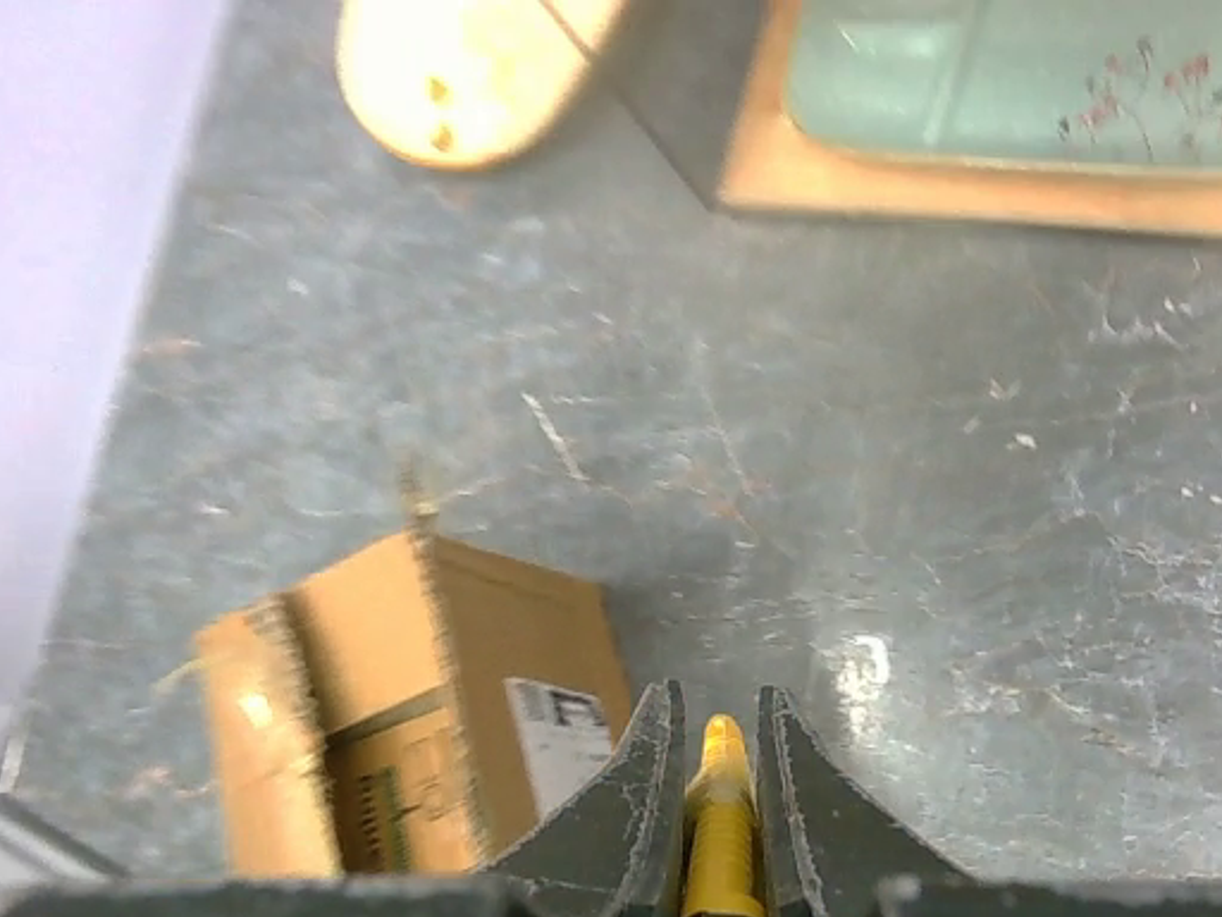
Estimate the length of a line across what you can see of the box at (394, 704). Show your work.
Actual span ≈ 16.3 cm
Opposite edges: (210, 734), (620, 668)
Span in the image = √((620 − 210)² + (734 − 668)²) = 415 px
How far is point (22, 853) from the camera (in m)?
0.605
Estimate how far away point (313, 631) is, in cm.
35.1
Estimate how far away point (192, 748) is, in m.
0.556
